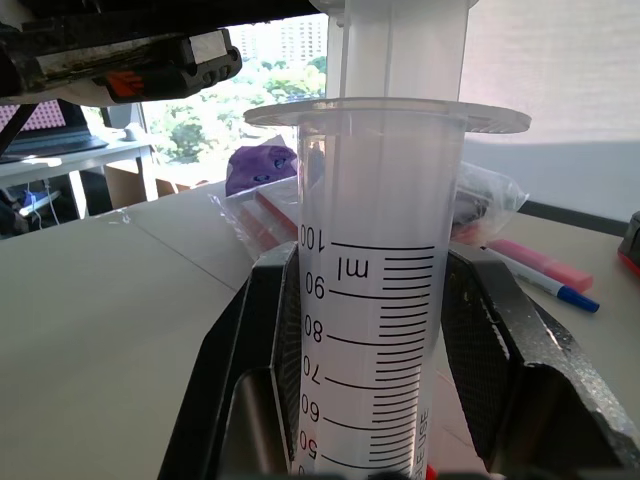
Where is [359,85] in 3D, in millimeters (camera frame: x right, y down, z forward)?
(9, -31, 80)

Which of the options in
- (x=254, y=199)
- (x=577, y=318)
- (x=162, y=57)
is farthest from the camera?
(x=254, y=199)

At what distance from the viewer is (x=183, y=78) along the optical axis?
105mm

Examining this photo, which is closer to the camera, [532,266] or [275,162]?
[532,266]

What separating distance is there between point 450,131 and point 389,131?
0.01m

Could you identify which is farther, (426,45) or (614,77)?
(614,77)

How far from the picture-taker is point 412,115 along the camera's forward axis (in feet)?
0.24

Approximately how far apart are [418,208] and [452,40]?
0.03 metres

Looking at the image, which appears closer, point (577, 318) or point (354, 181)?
point (354, 181)

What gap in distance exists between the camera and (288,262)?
8.7 cm

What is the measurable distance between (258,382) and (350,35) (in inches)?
2.58

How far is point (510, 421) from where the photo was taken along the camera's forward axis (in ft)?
0.21

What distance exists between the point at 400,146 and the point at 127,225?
0.60m

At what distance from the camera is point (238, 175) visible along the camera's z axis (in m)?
0.61

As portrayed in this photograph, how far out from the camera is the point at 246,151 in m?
0.61

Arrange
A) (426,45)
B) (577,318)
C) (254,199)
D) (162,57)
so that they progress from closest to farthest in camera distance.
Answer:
(426,45) < (162,57) < (577,318) < (254,199)

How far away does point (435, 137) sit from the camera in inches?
3.02

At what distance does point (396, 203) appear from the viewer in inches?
3.07

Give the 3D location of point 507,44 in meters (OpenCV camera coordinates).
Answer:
(0.321, -0.327, 0.650)

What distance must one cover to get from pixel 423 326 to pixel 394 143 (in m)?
0.04

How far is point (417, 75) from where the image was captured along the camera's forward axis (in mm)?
78

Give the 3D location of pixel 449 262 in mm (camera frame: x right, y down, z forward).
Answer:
(31, 5, 90)

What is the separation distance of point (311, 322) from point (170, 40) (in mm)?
77
